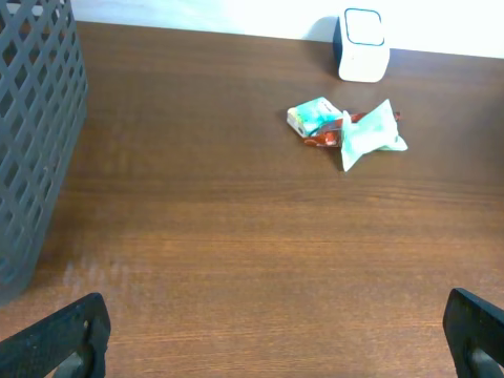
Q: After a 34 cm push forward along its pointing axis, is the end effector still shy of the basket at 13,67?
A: No.
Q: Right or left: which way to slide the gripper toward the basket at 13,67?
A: It's left for the basket at 13,67.
